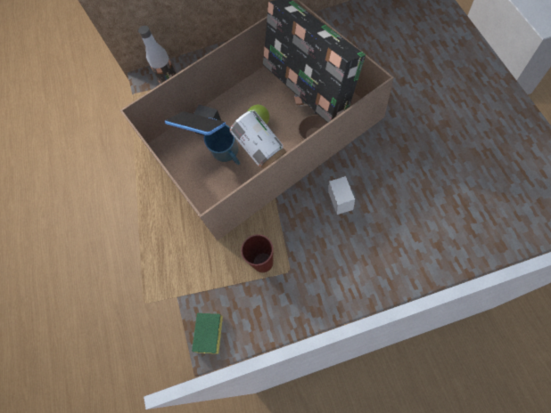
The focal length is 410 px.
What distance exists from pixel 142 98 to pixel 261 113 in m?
0.33

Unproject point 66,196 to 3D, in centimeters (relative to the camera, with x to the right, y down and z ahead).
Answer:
(-118.6, -5.8, 229.9)

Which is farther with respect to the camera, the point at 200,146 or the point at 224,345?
the point at 200,146

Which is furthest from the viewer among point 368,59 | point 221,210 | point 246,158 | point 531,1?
point 531,1

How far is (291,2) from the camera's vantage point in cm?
106.1

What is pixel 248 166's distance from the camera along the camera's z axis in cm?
116.4

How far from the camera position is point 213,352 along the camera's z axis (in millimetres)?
943

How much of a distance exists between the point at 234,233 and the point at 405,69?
2.388ft

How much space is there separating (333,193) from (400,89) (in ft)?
1.42

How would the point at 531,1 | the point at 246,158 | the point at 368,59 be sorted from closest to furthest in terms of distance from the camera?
the point at 368,59, the point at 246,158, the point at 531,1

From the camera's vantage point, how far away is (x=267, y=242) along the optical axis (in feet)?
3.19

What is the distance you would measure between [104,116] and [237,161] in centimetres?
175.8

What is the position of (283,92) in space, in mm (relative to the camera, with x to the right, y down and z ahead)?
(23, -355, 1257)

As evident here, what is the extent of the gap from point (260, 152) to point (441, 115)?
0.57 m

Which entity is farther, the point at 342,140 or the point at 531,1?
the point at 531,1

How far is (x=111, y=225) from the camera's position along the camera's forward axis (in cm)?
219.6

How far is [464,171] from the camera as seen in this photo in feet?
3.59

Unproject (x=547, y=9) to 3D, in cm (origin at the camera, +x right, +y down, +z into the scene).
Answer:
(127.6, -92.6, 189.9)

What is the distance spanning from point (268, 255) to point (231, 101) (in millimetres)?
516

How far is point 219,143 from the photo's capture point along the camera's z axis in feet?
3.86

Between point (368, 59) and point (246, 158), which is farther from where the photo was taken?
point (246, 158)

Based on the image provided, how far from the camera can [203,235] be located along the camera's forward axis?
109.5cm

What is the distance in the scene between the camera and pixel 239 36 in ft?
3.76
